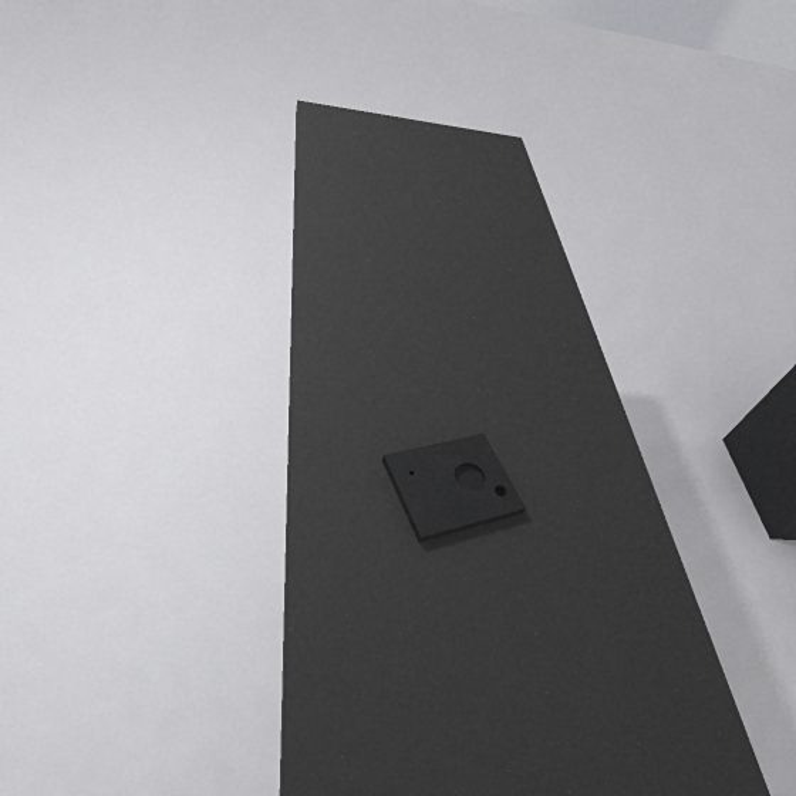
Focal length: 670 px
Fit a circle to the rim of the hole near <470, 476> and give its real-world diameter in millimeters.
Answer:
44
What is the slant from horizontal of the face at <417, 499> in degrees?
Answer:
0
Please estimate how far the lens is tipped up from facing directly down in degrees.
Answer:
42
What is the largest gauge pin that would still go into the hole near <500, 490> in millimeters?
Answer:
18
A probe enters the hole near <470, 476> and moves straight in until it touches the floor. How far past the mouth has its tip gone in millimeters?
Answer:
8
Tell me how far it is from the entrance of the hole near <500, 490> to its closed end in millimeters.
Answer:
12
